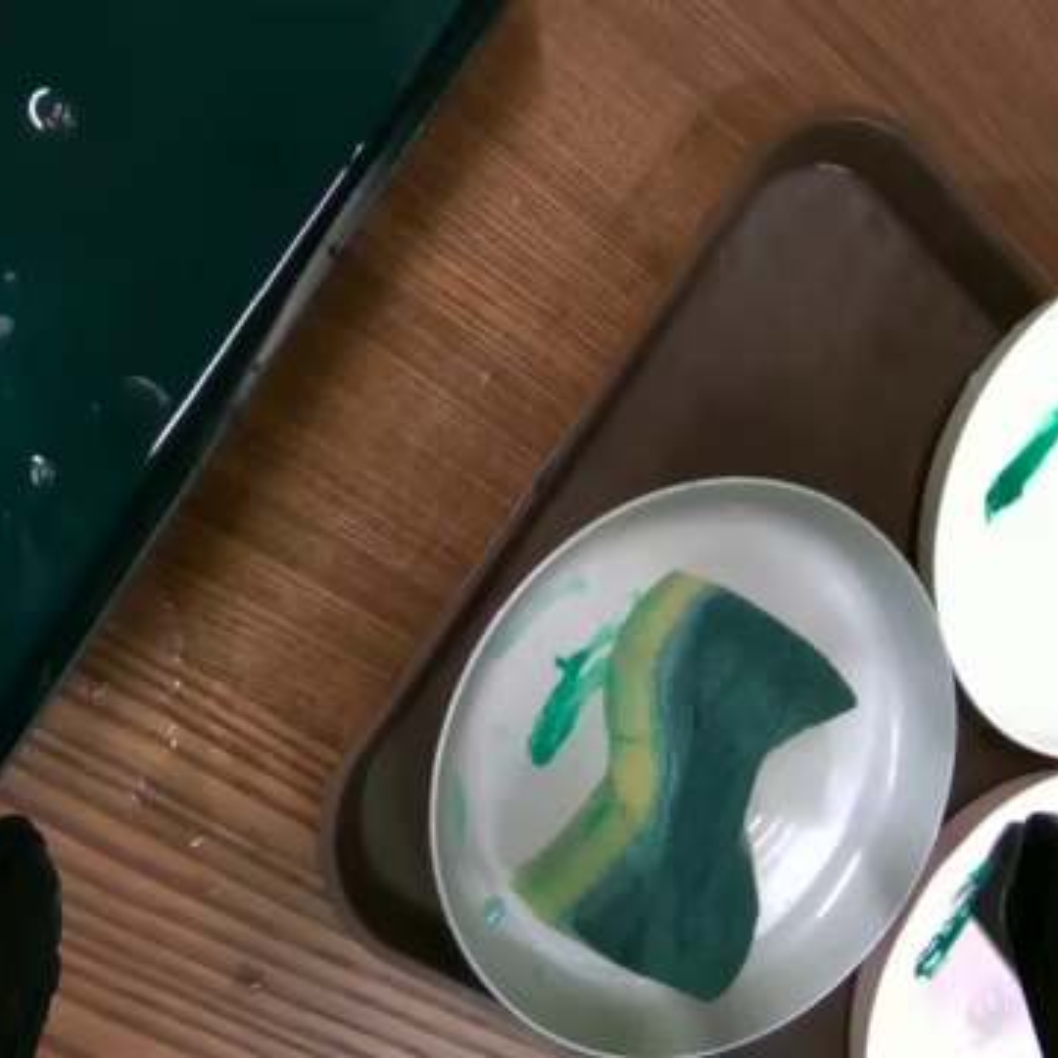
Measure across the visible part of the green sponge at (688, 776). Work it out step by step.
True size ≈ 12.0 cm
Edge pixels: (611, 958), (760, 610)
Size in pixels = sqrt((760 - 611)^2 + (958 - 610)^2) = 379 px
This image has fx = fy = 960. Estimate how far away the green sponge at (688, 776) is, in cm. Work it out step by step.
Distance = focal length * true size / size in pixels = 960 * 12.0 / 379 = 30.4 cm
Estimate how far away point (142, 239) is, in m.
0.24
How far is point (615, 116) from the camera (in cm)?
28.2
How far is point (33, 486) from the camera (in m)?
0.24
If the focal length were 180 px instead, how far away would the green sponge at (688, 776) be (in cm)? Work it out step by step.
Distance = focal length * true size / size in pixels = 180 * 12.0 / 379 = 5.7 cm
